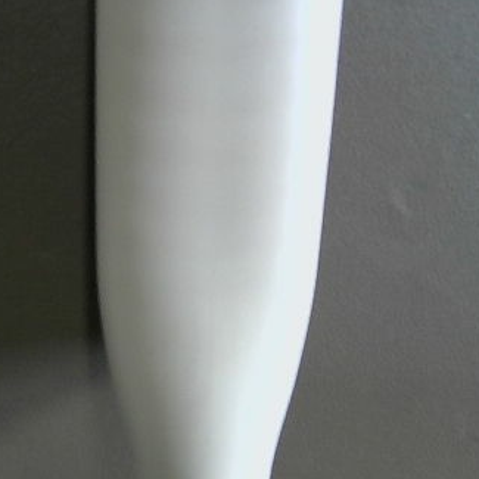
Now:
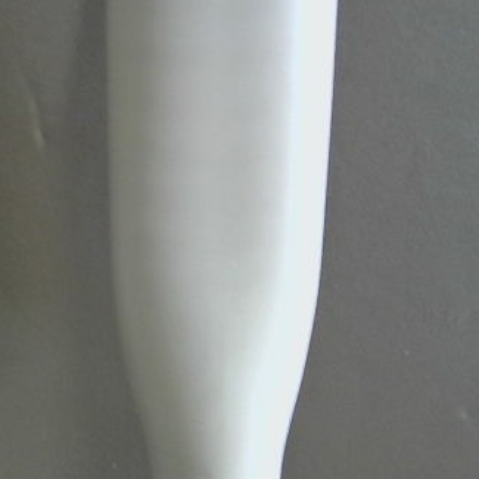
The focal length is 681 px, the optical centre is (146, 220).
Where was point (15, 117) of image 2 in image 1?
out of view
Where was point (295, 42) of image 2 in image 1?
moved
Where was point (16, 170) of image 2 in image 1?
out of view
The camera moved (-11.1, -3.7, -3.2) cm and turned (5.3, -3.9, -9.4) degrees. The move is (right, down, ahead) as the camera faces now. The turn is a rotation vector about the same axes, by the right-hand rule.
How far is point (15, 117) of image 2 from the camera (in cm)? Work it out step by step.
Match in image 1: out of view, so can't triangulate
Depth by eye ≈ 20.8 cm
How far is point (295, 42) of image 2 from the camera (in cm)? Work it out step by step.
Match in image 1: it moved, so can't triangulate
Depth by eye ≈ 11.3 cm
